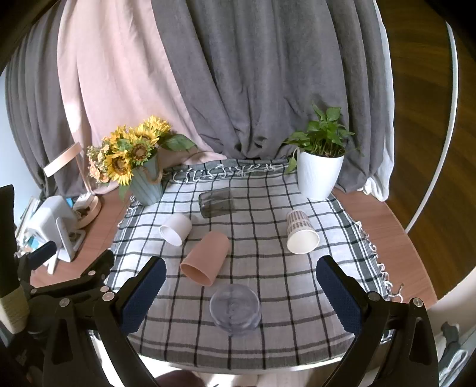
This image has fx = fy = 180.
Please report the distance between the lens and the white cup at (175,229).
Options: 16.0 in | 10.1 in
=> 16.0 in
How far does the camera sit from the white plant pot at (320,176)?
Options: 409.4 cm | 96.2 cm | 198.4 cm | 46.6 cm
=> 46.6 cm
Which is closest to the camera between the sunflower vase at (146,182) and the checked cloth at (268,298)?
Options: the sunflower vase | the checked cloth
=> the checked cloth
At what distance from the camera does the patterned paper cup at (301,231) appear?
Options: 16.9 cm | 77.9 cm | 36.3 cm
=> 36.3 cm
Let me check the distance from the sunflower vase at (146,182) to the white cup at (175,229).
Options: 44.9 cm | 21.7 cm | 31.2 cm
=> 21.7 cm
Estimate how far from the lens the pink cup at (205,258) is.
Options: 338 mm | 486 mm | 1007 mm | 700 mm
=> 338 mm
